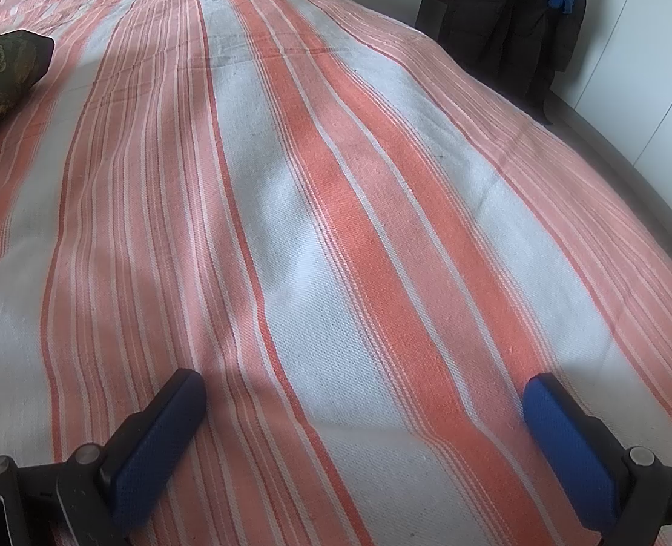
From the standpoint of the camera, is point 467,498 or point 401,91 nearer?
point 467,498

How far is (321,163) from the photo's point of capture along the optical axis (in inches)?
6.24

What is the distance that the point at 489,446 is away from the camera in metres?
0.099

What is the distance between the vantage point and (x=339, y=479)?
0.305ft

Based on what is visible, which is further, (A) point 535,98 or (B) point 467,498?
(A) point 535,98

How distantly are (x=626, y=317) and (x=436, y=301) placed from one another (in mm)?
88

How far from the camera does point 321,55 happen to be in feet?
0.728

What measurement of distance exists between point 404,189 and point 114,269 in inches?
4.69

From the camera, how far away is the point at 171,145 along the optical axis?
159 millimetres

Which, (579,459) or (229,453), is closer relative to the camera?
(579,459)

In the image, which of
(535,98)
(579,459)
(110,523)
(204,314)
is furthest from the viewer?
(535,98)

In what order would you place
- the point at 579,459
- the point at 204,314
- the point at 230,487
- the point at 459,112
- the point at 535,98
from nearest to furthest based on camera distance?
the point at 579,459
the point at 230,487
the point at 204,314
the point at 459,112
the point at 535,98

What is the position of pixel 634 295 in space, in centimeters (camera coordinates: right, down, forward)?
(13.2, 1.0, 12.9)

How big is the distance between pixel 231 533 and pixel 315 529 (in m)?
0.023

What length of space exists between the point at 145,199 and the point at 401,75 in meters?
0.165

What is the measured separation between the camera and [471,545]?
80mm

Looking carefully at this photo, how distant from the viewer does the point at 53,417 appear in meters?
0.090

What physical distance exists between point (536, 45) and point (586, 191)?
1754 millimetres

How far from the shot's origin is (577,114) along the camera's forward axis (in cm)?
185.3

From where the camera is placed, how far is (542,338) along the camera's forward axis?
0.119 meters

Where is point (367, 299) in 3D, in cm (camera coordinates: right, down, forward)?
(1.0, 0.9, 12.4)

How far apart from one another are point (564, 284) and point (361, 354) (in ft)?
0.284

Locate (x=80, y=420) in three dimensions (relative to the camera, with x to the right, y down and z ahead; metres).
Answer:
(-0.080, 0.045, 0.091)
